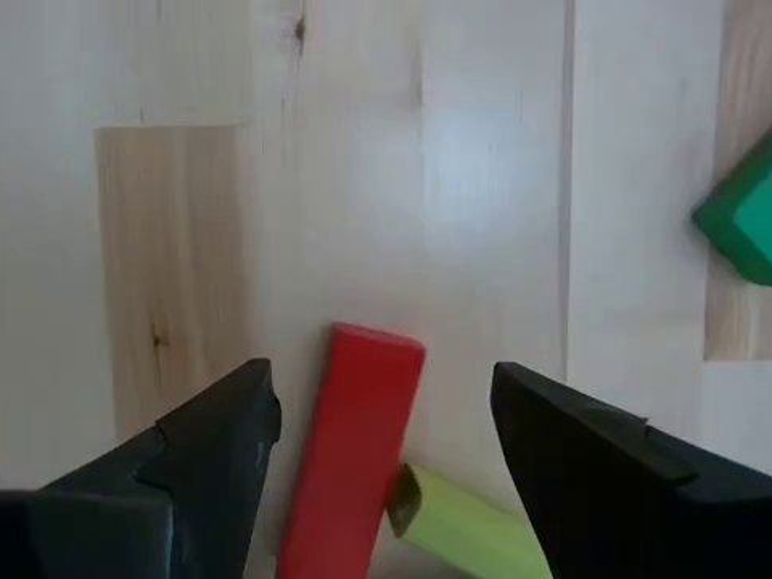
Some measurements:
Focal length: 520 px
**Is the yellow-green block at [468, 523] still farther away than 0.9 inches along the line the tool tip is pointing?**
nope

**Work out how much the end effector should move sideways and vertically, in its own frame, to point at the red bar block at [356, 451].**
0.7 centimetres left and 3.3 centimetres down

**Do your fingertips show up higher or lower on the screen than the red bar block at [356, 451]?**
higher

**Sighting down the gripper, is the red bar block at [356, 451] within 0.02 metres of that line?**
nope

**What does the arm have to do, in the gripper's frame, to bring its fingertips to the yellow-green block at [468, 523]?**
2.2 centimetres right, 4.8 centimetres down and 0.9 centimetres forward

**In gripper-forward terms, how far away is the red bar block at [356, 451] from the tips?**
2.0 centimetres

